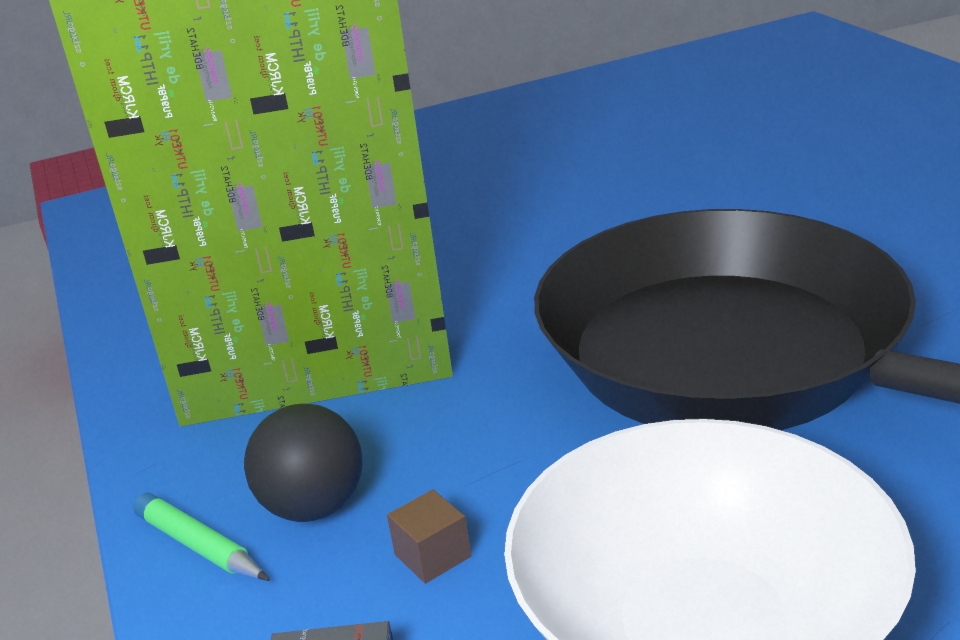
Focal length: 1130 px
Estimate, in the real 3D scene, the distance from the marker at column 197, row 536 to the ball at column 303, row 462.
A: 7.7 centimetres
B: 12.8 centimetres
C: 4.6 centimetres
A: 7.7 centimetres
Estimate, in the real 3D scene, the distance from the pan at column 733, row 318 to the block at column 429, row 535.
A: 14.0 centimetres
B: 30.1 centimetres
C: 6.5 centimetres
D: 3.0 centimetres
B: 30.1 centimetres
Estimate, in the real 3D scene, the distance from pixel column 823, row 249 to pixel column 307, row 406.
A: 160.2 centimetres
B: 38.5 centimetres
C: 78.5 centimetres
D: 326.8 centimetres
B: 38.5 centimetres
